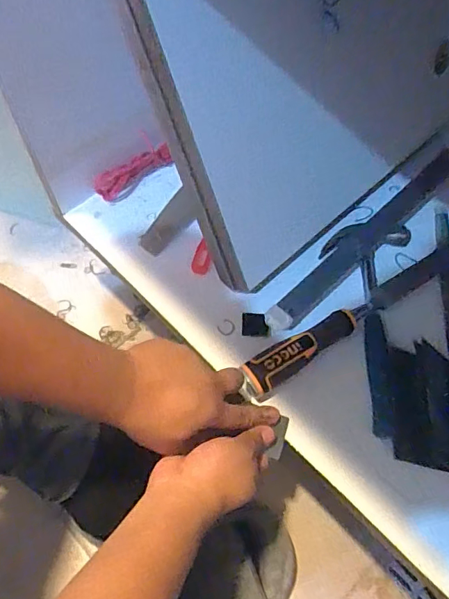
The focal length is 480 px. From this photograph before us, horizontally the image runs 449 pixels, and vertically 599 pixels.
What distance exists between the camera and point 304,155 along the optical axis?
520 millimetres

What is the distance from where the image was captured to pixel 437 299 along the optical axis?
525 mm

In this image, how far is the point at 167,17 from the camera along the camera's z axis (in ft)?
1.25

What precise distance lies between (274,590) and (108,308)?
0.43m

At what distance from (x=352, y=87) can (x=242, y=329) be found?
0.29 metres

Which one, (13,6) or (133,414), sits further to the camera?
(13,6)

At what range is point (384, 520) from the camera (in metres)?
0.44

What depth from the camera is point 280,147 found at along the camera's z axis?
1.650 ft

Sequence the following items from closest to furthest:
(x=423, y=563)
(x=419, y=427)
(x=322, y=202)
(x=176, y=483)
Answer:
(x=176, y=483) → (x=423, y=563) → (x=419, y=427) → (x=322, y=202)

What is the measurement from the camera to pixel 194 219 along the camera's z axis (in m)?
0.57

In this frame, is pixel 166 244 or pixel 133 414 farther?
pixel 166 244

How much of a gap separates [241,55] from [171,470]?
14.30 inches

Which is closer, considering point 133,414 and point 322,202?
point 133,414

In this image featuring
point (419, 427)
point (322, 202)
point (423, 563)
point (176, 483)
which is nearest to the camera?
point (176, 483)

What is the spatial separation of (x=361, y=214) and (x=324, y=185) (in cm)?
7.8

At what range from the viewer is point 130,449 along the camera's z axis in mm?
556

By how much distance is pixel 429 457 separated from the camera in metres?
0.46

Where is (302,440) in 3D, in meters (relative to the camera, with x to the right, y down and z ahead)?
(0.078, 0.140, 0.474)

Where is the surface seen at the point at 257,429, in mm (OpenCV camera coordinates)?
(31, 122, 446)

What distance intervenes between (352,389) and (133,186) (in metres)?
0.36

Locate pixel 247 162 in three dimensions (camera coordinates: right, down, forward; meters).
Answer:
(0.024, -0.141, 0.505)

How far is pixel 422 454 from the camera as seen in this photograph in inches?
18.15

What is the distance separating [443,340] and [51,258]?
0.57 metres
